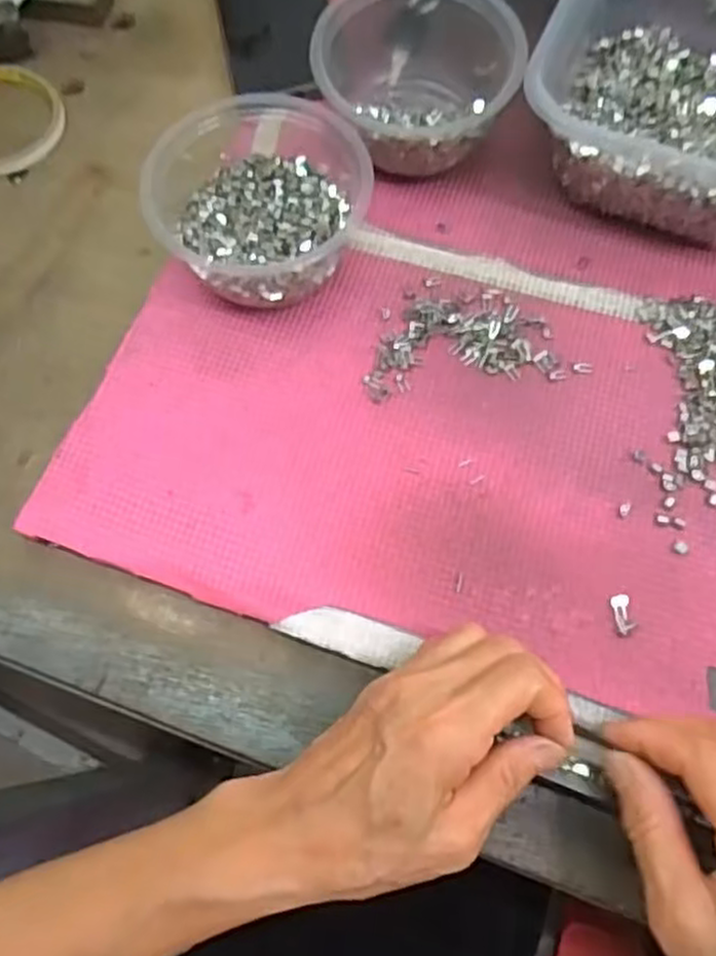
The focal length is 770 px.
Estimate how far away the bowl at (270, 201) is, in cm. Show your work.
Endpoints: (139, 194), (371, 194)
Physical size ~ 12.7 cm
Size in pixels = 371 - 139 = 232 px
Depth = focal length * physical size / size in pixels = 770 * 12.7 / 232 = 42.2 cm
